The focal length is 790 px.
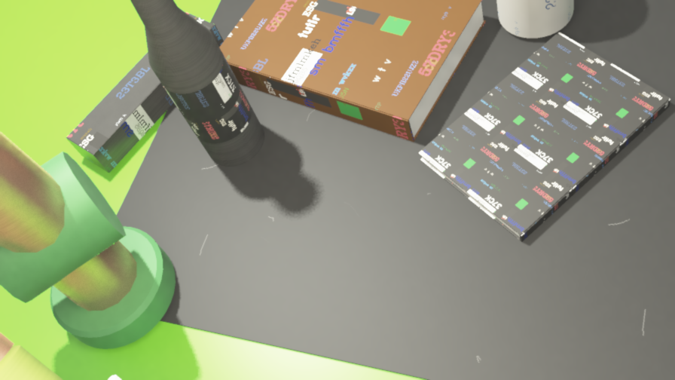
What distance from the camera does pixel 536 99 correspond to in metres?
0.718

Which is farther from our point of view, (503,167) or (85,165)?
(85,165)

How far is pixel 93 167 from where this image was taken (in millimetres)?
824

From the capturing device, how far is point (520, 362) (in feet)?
1.989

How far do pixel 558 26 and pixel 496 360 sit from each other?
0.334 metres

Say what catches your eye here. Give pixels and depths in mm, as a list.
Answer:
- book (355,56): 769 mm

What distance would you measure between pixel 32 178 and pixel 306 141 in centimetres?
29.5

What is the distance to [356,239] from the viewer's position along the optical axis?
69.9 cm

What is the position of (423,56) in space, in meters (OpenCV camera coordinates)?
(0.082, -0.127, 0.748)

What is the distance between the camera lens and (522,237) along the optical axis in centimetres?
65.4

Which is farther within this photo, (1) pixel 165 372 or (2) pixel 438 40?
(2) pixel 438 40

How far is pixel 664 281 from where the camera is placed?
613mm

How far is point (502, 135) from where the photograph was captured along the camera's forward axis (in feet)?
2.316

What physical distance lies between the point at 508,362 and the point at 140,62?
48.9 centimetres

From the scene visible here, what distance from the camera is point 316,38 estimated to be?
79.4 centimetres

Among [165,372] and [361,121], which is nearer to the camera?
[165,372]

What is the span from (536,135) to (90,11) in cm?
57.0

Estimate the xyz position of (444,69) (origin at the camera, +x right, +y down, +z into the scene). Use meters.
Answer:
(0.101, -0.114, 0.751)
